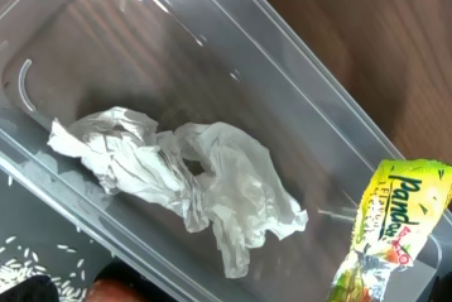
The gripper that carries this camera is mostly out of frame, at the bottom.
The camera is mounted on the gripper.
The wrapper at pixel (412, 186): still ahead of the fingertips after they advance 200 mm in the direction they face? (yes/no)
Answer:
no
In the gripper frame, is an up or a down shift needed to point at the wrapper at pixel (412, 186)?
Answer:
down
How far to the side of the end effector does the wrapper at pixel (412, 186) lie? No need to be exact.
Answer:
right: 95 mm
